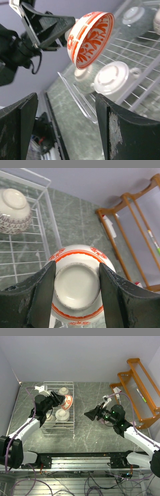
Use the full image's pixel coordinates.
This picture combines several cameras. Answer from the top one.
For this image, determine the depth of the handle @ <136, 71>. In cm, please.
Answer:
33.9
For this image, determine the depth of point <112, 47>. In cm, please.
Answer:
58.4
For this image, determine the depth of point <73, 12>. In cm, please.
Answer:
70.2
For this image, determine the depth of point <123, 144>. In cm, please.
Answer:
6.8
